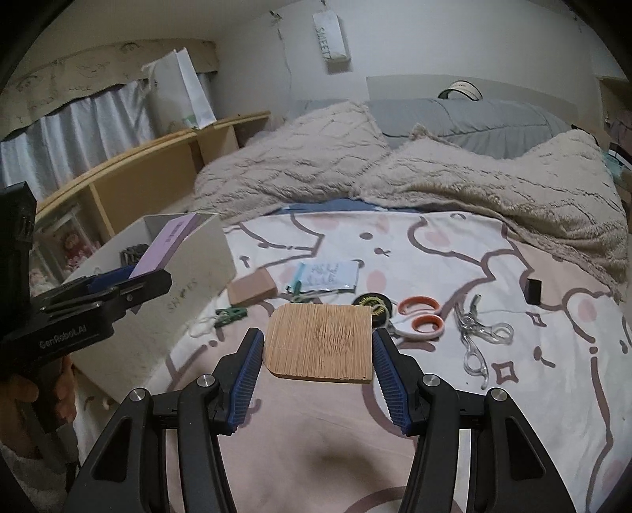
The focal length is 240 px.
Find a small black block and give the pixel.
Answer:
(533, 291)

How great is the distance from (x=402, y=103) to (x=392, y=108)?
1.97 inches

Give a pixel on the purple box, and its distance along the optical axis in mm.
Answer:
(166, 245), 168 mm

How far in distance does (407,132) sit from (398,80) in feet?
1.43

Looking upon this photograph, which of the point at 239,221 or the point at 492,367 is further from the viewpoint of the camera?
the point at 239,221

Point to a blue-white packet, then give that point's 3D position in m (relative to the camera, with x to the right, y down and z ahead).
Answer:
(328, 276), at (0.015, 0.007, 0.345)

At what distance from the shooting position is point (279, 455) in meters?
0.16

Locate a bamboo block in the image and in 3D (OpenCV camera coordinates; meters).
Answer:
(322,341), at (0.002, 0.034, 0.115)

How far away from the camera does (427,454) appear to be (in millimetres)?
45

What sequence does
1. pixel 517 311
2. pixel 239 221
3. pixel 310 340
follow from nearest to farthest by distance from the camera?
pixel 310 340, pixel 517 311, pixel 239 221

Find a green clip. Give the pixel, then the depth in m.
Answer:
(231, 315), 0.321 m

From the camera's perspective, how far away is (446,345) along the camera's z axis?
0.721 ft

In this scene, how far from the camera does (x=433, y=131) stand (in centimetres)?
65.2

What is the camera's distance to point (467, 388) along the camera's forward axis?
175 millimetres

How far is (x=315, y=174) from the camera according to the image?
63.0 centimetres

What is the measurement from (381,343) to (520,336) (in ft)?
0.71

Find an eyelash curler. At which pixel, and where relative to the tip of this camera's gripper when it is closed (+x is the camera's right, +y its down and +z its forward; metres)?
[469, 323], offset (0.161, 0.019, 0.092)

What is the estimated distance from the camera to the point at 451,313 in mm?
251

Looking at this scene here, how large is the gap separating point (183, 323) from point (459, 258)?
0.42 metres

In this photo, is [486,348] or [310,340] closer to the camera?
[310,340]

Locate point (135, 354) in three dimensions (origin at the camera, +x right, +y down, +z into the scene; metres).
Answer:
(-0.227, 0.103, 0.229)

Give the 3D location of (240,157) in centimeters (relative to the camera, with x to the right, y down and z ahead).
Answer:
(-24.2, -35.9, 67.9)

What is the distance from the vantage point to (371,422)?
0.18 m
